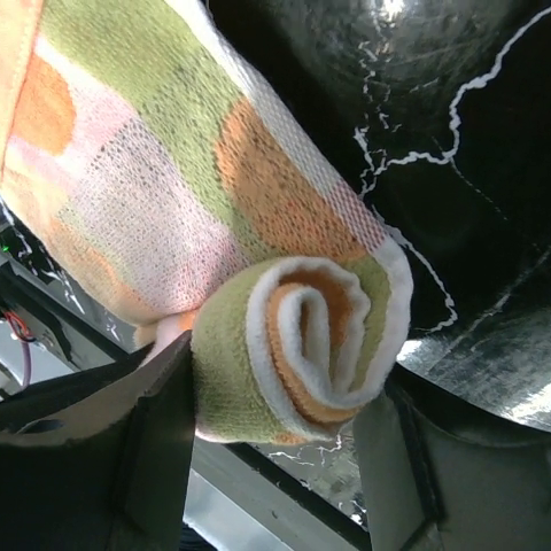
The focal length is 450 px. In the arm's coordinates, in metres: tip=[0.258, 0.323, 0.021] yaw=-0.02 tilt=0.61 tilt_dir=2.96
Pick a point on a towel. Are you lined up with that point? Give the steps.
Towel: pixel (153, 160)
Where the gripper would land if lowered straight down: (297, 311)
Offset right in the image: about -0.038 m
Offset up in the image: about 0.056 m
Image right, in the arm's axes = (cos(yaw), sin(yaw)) = (cos(-0.02), sin(-0.02)) = (1.000, -0.020)
Image up, in the arm's axes = (-sin(yaw), cos(yaw)) = (0.020, 1.000)
Move = offset right * image right + offset up * image up = -0.038 * (1.000, -0.020) + 0.056 * (0.020, 1.000) = (-0.037, 0.057) m
Goal = tip + move = (0.258, 0.323) + (-0.037, 0.057) = (0.221, 0.380) m
Length of the move = sqrt((-0.037)^2 + 0.057^2) = 0.068 m
Lined up (within 0.02 m)? 0.068 >= 0.02, so no
